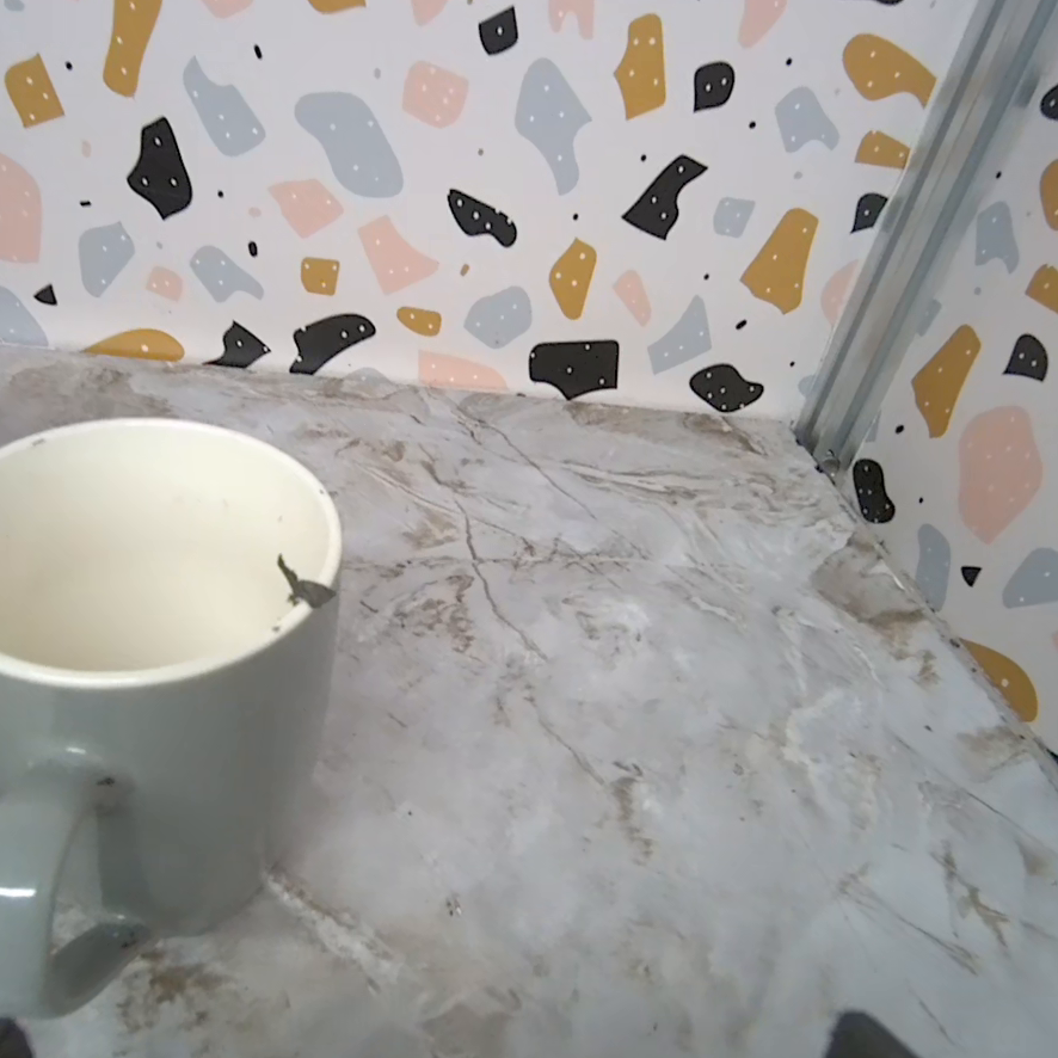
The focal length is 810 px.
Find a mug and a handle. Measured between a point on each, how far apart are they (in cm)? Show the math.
Mug: at (124, 563), depth ≈ 20.2 cm
Handle: at (29, 980), depth ≈ 12.5 cm
Offset in the image plane ≈ 6.6 cm
Depth offset = 20.2 − 12.5 = 7.7 cm
Total distance = √(offset in the image plane² + depth offset²) = √(6.6² + 7.7²) = 10.1 cm
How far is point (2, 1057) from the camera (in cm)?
8.8
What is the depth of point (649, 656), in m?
0.31
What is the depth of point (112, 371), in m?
0.42
